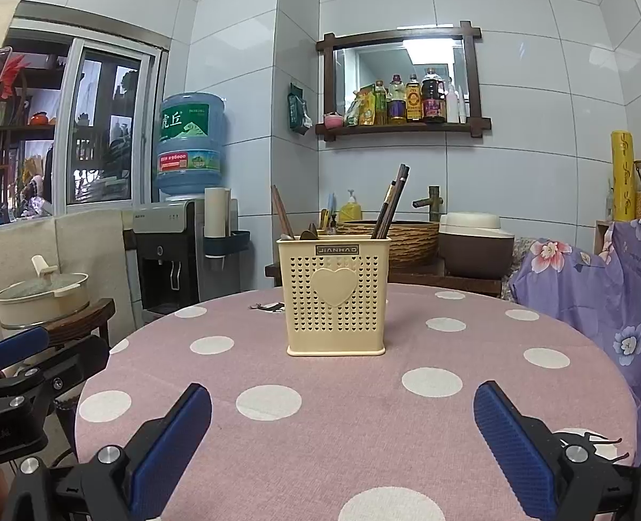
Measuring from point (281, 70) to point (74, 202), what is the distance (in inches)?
37.32

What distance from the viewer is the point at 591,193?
102.2cm

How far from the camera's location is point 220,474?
0.681 feet

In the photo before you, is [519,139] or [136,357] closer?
[136,357]

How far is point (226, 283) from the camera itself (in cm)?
122.0

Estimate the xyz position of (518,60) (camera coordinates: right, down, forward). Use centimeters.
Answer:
(83.9, -91.2, 105.5)

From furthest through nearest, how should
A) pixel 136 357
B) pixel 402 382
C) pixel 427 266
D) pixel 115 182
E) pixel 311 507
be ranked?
pixel 115 182 > pixel 427 266 > pixel 136 357 > pixel 402 382 > pixel 311 507

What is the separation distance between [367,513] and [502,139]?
1.412 metres

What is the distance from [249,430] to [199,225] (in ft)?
2.955

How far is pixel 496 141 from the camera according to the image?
3.860ft

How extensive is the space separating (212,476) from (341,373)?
0.684 ft

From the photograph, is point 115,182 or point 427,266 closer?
point 427,266

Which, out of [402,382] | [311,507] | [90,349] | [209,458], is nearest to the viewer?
[90,349]

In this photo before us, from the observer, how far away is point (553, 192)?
3.614 feet

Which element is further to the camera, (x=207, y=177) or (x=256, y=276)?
(x=256, y=276)

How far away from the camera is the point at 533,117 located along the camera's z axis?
1.084m

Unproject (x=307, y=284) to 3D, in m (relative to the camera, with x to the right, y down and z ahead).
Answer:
(-0.016, 0.030, 0.411)

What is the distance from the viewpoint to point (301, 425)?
0.276 metres

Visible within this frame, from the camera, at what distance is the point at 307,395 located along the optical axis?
32.9cm

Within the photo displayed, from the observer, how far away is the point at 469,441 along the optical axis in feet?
0.759

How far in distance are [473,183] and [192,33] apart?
1.517m

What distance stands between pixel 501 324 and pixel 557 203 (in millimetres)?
967

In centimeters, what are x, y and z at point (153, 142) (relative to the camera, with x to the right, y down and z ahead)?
(-71.6, -51.6, 121.7)
